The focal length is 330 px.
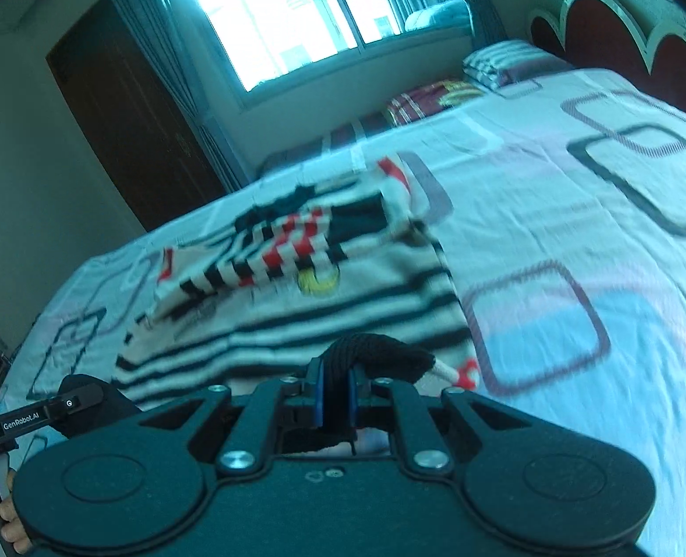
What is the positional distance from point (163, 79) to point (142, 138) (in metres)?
0.56

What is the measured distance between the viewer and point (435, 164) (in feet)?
1.58

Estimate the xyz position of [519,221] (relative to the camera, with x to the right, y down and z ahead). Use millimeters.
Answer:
(191, -63, 315)

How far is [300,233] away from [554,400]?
0.36m

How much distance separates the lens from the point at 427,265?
304 millimetres

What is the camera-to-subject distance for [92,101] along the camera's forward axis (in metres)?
1.69

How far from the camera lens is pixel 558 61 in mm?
1047

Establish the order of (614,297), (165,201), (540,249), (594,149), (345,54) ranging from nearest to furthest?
(614,297), (540,249), (594,149), (345,54), (165,201)

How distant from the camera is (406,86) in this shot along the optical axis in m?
1.82

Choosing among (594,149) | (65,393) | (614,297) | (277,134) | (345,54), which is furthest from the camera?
(277,134)

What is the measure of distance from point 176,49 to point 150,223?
1.47 meters

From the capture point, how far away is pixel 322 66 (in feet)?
5.78

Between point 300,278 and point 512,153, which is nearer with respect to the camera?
point 300,278

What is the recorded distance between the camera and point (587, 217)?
0.899ft

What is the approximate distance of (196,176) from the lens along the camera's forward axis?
85.59 inches

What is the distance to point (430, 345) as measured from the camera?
242 mm

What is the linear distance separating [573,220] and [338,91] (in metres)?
1.96

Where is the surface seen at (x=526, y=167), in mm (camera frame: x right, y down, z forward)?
(255, -157, 387)

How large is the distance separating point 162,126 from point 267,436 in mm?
2511

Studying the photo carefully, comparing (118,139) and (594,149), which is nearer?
(594,149)

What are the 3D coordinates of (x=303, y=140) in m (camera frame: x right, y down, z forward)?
(-0.257, -0.924, 2.043)

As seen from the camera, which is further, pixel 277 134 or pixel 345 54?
pixel 277 134

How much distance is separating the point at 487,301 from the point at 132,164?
269.0cm
